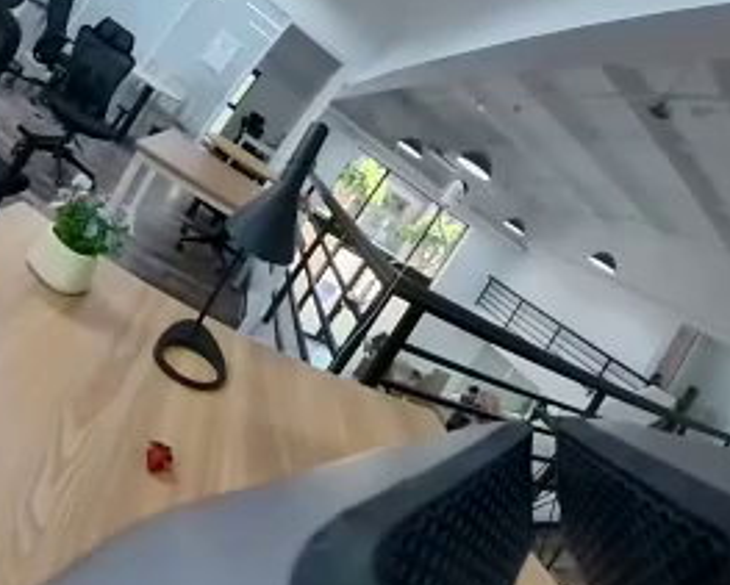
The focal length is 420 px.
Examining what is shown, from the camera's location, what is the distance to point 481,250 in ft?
23.421

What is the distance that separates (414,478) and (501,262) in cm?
751.5

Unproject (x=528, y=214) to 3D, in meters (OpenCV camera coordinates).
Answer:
(2.788, -1.322, 6.852)

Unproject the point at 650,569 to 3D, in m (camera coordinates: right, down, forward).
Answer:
(0.051, 0.061, 0.067)

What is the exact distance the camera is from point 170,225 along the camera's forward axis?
3.635m

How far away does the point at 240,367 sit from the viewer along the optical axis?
97.2cm

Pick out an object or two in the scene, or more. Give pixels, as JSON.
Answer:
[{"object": "strawberry", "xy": [162, 461]}]

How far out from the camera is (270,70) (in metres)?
5.248

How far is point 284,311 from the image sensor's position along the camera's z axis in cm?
274.9

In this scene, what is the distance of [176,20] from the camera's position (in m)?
4.649

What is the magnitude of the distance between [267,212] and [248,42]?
5260mm

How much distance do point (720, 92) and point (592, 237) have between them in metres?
4.197

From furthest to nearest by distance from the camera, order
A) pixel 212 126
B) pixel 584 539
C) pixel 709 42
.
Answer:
pixel 212 126 → pixel 709 42 → pixel 584 539

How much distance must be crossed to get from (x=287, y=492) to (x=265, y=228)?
2.364ft

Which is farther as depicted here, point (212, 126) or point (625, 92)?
point (212, 126)

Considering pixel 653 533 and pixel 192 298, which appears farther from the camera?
pixel 192 298

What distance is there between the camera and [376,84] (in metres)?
4.228

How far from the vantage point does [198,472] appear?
635 mm
